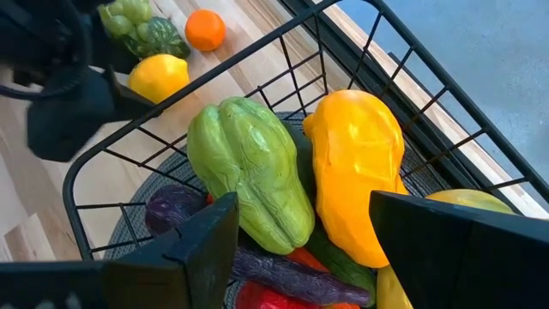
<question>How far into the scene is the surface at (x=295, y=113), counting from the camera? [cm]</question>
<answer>~28.3 centimetres</answer>
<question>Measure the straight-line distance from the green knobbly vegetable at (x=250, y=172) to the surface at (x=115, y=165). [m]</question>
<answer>~0.223 metres</answer>
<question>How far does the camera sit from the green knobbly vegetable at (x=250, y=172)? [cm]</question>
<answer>~15.4 centimetres</answer>
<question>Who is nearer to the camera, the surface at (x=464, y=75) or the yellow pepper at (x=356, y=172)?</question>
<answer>the yellow pepper at (x=356, y=172)</answer>
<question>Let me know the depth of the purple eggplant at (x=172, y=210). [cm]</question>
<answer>~18.3 centimetres</answer>
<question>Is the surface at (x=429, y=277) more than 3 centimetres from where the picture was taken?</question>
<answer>yes</answer>
